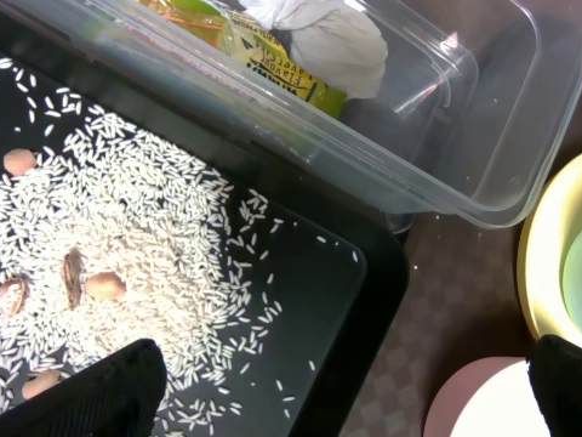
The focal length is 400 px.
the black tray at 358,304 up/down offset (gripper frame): down 0.078m
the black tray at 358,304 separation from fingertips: 0.145m
